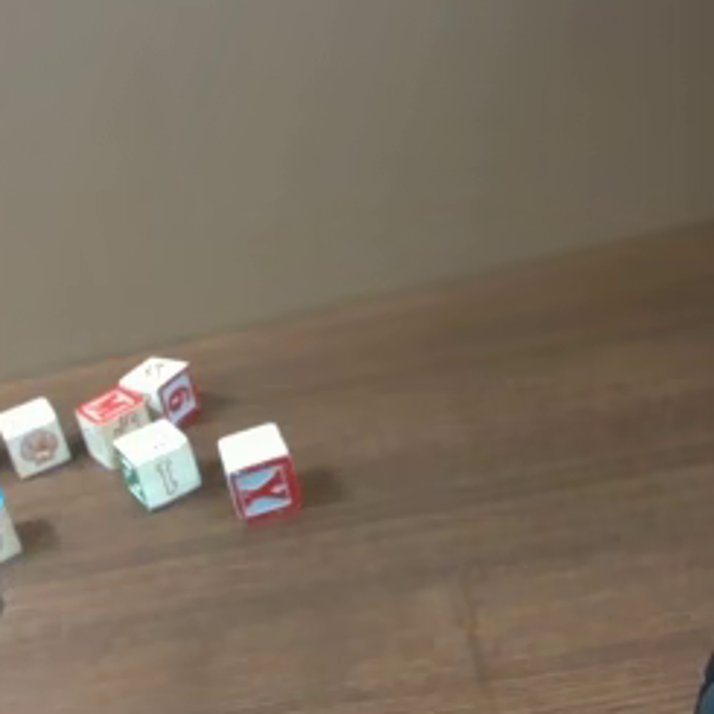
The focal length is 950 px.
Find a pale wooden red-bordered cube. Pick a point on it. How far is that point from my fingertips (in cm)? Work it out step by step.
Where the fingertips would meet: at (236, 689), depth ≈ 9.5 cm
Pale wooden red-bordered cube: at (257, 461), depth ≈ 43.2 cm
Ahead = object depth - fingertip depth = 43.2 - 9.5 = 33.7 cm
Right of the fingertips ≈ 0.9 cm
Down from the fingertips ≈ 2.0 cm
Straight-line distance = sqrt(ahead^2 + right^2 + down^2) = sqrt(33.7^2 + 0.9^2 + 2.0^2) = 33.8 cm
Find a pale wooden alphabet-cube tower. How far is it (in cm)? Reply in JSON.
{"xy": [115, 415], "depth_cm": 50.4}
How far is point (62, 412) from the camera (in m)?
0.590
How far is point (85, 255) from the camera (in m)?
0.622
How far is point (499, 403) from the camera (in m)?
0.478
